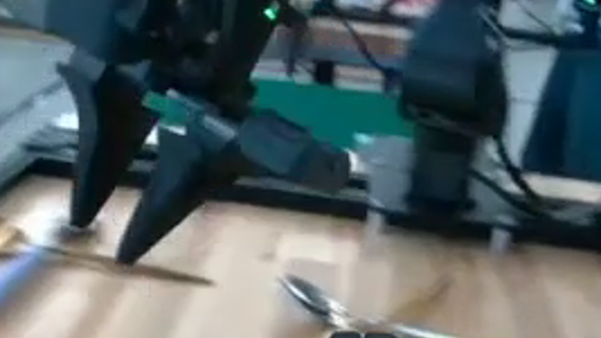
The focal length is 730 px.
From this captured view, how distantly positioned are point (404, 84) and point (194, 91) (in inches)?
11.91

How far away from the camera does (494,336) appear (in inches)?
19.04

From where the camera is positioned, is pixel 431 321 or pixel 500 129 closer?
pixel 431 321

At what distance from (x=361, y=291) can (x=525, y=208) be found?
206 mm

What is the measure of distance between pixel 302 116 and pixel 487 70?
0.996 m

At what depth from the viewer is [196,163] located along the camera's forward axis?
0.344 m

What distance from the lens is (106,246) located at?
1.790ft

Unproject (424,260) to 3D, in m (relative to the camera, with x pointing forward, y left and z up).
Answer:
(0.580, -0.099, -0.074)

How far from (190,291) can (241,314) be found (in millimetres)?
45

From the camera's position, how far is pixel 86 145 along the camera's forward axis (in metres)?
0.367

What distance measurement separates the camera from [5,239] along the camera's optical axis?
20.72 inches

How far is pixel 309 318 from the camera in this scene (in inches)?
18.96

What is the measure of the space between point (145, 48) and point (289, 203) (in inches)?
13.04

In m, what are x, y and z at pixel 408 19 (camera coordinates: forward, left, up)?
(1.824, -0.264, 0.361)

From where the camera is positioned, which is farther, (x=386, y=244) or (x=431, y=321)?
(x=386, y=244)

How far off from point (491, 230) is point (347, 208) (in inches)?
4.92

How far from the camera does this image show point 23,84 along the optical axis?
12.984 feet

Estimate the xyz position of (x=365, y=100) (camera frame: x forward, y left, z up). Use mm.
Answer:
(1540, -136, 139)

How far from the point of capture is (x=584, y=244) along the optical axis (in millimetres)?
631

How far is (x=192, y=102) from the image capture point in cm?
34.0
